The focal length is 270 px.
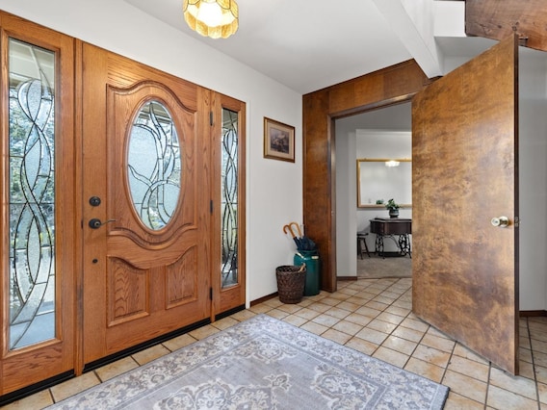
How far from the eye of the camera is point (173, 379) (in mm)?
1697

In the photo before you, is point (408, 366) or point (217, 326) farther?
point (217, 326)

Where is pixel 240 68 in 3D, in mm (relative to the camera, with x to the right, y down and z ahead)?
(-335, -1400, 2764)

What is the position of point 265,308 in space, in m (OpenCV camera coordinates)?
(-0.08, 1.09, 2.83)

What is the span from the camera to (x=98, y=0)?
1.84 metres

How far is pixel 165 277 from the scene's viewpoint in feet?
7.24

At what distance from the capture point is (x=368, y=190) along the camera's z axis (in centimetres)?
588

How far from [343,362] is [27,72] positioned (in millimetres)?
2680

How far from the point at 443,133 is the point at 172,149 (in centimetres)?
226

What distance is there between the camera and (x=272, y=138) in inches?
122

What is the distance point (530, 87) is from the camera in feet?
8.12

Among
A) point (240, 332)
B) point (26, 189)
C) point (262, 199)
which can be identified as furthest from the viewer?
point (262, 199)

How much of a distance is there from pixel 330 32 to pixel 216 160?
4.85 ft

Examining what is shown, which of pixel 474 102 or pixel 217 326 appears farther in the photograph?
pixel 217 326

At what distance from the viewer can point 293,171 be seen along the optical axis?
3.40m

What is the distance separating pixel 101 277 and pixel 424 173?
2.72m

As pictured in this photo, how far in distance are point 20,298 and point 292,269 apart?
2275 mm

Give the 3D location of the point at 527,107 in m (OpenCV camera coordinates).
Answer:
(2.45, -0.94, 2.47)

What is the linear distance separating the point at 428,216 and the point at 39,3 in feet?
10.3

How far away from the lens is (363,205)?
5875 mm

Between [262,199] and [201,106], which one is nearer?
[201,106]

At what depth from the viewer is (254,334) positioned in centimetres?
225

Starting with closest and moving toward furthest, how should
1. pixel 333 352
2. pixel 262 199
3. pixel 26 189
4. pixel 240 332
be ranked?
pixel 26 189 → pixel 333 352 → pixel 240 332 → pixel 262 199
